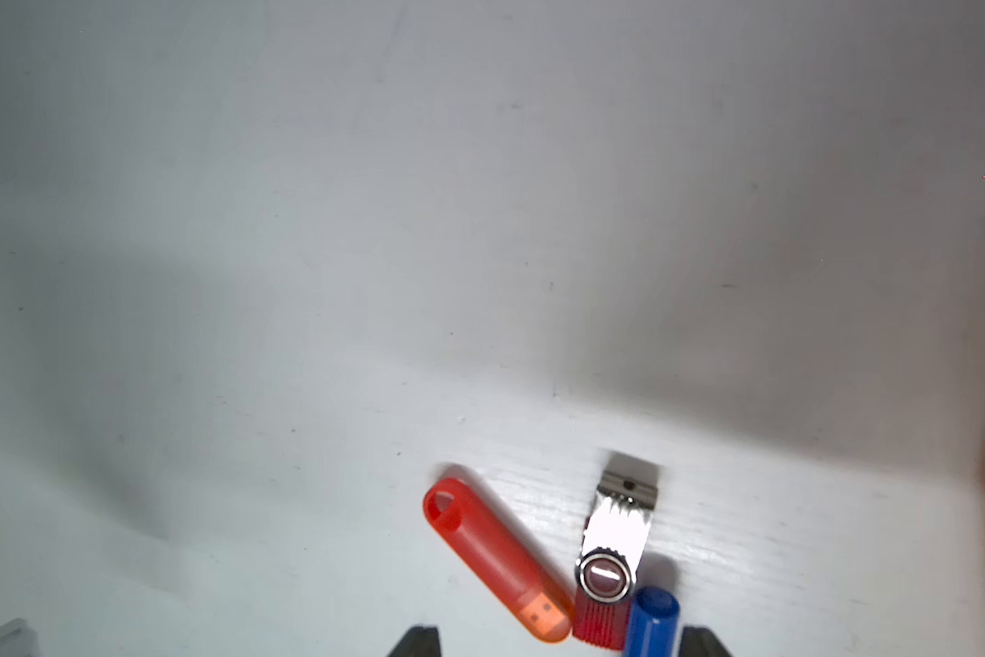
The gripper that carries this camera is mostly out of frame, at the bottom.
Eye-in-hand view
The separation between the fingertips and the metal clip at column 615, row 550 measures 52 mm.
